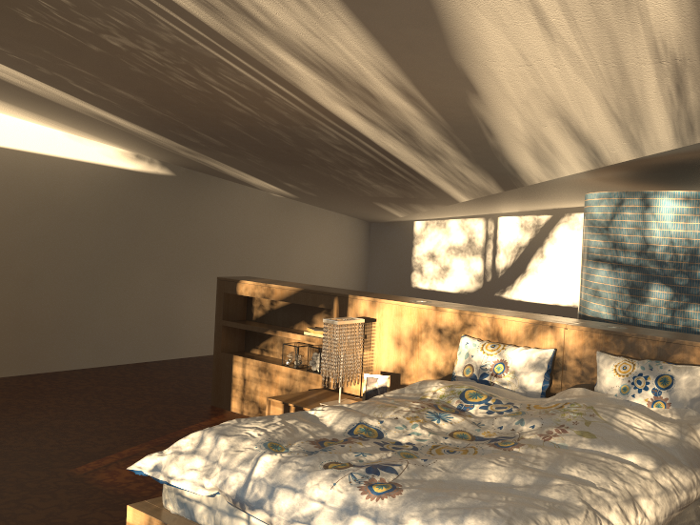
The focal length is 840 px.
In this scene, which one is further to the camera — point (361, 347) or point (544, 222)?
point (544, 222)

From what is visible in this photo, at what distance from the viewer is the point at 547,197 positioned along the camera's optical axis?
24.2 feet

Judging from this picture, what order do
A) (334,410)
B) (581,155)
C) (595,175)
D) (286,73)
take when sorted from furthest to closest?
(595,175)
(581,155)
(286,73)
(334,410)

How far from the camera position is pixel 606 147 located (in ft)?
15.8

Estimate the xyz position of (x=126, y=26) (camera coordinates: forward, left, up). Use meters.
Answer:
(3.98, 1.06, 1.12)

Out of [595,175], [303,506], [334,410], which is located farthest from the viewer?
[595,175]

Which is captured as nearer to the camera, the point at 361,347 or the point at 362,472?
the point at 362,472

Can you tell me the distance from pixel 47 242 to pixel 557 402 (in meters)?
4.88

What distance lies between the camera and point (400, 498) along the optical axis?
270cm

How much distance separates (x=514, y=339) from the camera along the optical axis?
4.63 metres

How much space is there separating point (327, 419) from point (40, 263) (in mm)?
4379

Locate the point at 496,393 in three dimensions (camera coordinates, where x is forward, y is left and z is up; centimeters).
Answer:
(431, -75, -67)

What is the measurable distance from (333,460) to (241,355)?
332cm

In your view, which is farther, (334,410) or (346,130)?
(346,130)

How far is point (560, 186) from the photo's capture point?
21.1 ft

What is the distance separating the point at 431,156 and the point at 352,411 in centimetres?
259

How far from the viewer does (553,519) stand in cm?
262

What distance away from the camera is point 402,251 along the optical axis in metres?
9.98

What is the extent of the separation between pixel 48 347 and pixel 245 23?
4.58m

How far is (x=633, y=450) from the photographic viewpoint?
3310 mm

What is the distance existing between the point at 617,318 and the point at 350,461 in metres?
2.75

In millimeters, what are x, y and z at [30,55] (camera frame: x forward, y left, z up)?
(4829, 1827, 1185)

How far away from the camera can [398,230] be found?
10023 millimetres
